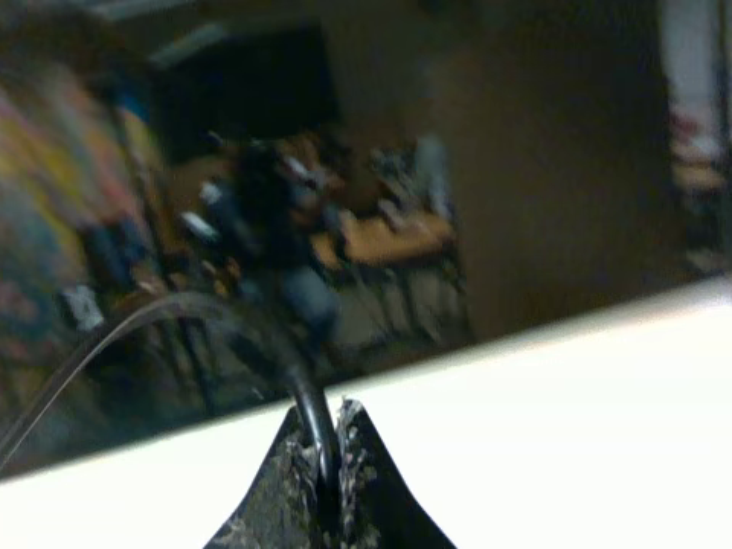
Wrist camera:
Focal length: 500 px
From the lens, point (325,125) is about 0.843 m away.
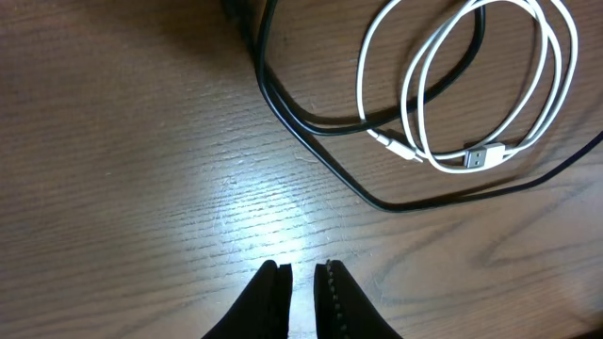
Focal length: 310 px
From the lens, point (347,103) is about 0.175 m away.
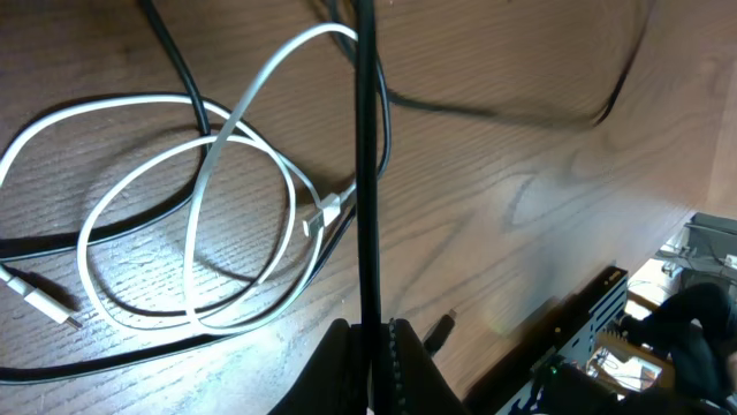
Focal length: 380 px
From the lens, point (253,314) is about 0.215 m away.
